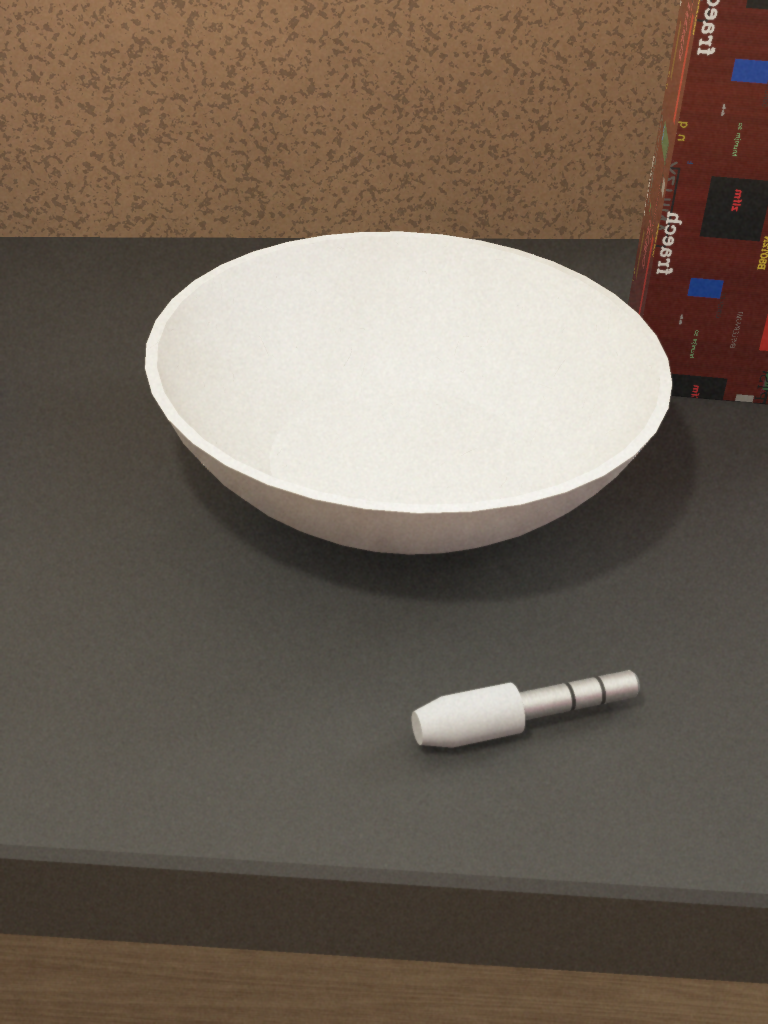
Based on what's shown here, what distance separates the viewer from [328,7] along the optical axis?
0.451 m

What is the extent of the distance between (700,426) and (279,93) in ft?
0.592

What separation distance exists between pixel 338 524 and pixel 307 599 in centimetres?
3.2

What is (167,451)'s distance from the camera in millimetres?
394

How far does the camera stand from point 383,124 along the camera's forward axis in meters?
0.477

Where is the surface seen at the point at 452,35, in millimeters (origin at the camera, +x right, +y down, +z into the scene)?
(23, -157, 460)

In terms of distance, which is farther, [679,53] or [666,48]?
[666,48]

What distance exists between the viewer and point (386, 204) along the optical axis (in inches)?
19.49

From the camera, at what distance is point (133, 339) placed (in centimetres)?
44.1

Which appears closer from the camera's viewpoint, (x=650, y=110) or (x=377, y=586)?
(x=377, y=586)

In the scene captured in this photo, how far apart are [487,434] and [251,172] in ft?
0.484

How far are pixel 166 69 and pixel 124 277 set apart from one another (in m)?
0.070

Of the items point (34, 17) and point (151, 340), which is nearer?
point (151, 340)

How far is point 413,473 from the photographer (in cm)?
38.5

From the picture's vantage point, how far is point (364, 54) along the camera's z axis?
46.1 cm

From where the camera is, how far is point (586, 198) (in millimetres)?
500

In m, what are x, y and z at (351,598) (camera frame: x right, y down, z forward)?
(-0.008, 0.022, 0.349)
